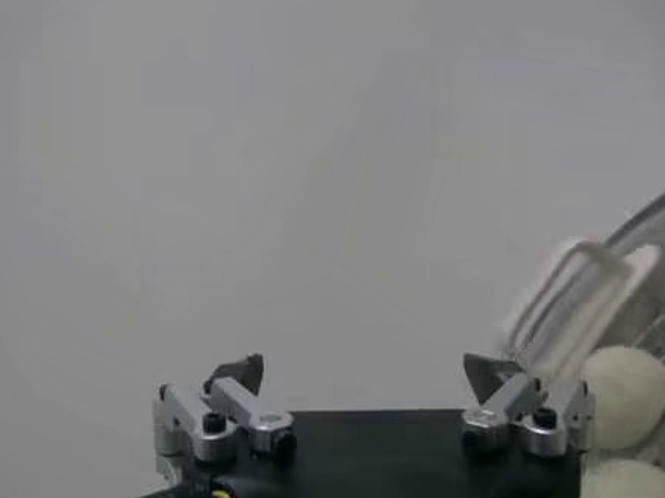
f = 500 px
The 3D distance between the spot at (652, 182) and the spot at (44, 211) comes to 772 mm.
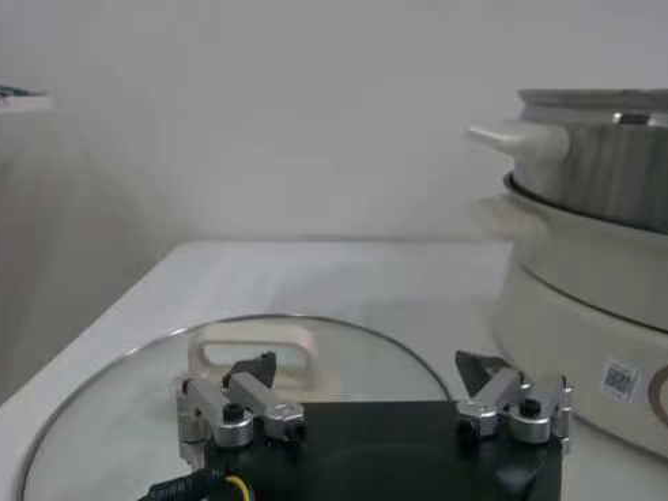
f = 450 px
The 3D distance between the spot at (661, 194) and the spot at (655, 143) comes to 27 mm.
